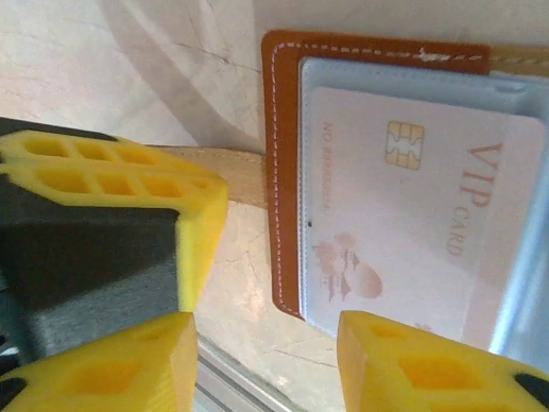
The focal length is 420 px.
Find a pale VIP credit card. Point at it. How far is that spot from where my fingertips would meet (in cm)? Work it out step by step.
Where the fingertips would meet: pixel (266, 333), depth ≈ 9.3 cm
Pale VIP credit card: pixel (416, 187), depth ≈ 10.0 cm
Forward = object depth − fingertip depth = 10.0 − 9.3 = 0.7 cm
Right of the fingertips ≈ 3.6 cm
Down from the fingertips ≈ -3.2 cm
Straight-line distance = √(forward² + right² + down²) = √(0.7² + 3.6² + (-3.2)²) = 4.9 cm
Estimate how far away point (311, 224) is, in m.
0.128
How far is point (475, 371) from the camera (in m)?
0.064
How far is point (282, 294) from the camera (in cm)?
15.8
